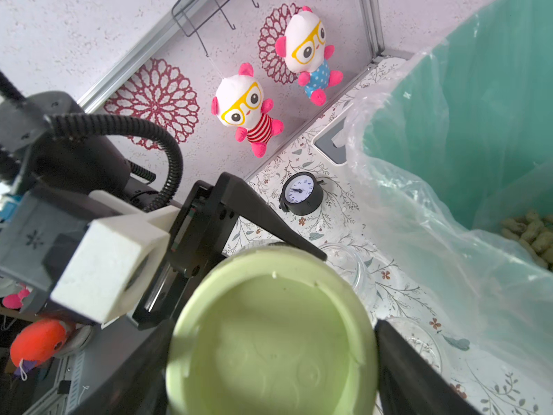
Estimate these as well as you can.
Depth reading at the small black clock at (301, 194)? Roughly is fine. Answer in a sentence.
Measured from the camera, the small black clock at (301, 194) is 513 mm away.
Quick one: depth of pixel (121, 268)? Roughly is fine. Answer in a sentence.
Pixel (121, 268) appears at a camera distance of 78 mm.
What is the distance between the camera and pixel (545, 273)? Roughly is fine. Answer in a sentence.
In camera coordinates, pixel (545, 273) has a depth of 104 mm.
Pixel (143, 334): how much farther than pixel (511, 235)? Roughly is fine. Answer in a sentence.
From the viewpoint, pixel (143, 334) is farther than pixel (511, 235) by approximately 303 mm.
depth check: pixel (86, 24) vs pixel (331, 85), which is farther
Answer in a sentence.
Comparing pixel (331, 85) and pixel (86, 24), the more distant object is pixel (331, 85).
